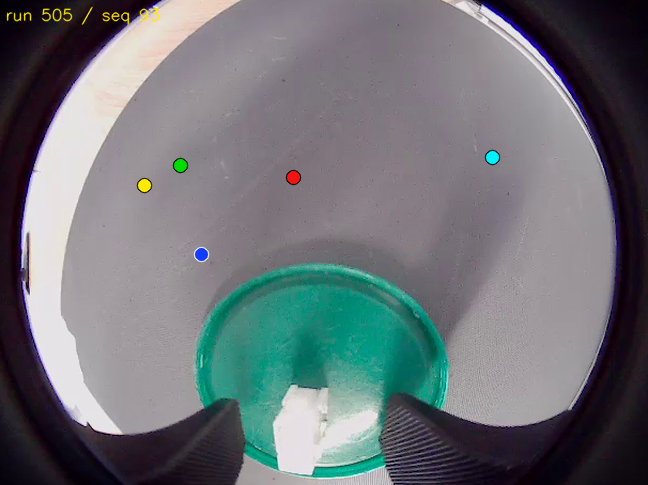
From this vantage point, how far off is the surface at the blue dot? 3.8 inches.
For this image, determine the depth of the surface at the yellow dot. 3.9 inches.
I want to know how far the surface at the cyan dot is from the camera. 3.5 inches.
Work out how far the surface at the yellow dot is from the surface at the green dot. 0.8 inches.
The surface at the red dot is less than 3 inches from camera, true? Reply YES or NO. NO.
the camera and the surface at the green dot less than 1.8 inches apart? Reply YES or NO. NO.
